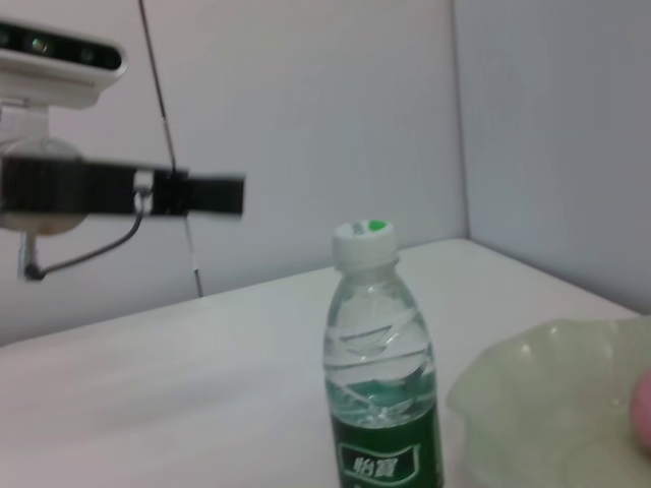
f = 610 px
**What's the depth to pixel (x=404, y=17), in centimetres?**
Roughly 76.1 cm from the viewpoint.

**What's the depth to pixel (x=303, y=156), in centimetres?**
Roughly 76.6 cm from the viewpoint.

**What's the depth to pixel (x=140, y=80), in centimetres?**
Roughly 68.9 cm from the viewpoint.

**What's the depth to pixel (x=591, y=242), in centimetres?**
Roughly 63.0 cm from the viewpoint.

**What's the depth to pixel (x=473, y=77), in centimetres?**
Roughly 75.7 cm from the viewpoint.

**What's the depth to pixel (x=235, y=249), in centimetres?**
Roughly 77.9 cm from the viewpoint.

